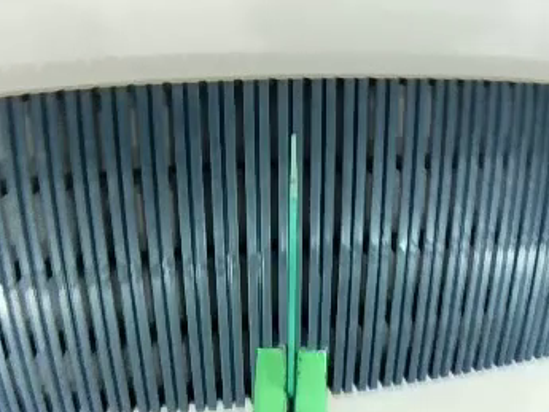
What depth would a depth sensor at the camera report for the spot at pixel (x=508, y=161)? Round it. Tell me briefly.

11 inches or so.

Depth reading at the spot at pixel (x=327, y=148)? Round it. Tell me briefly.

Approximately 11 inches.

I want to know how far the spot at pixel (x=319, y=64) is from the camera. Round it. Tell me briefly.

Roughly 11 inches from the viewpoint.

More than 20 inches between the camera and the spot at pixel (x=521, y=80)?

nope

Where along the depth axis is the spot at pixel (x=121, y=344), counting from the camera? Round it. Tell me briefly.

11 inches from the camera.

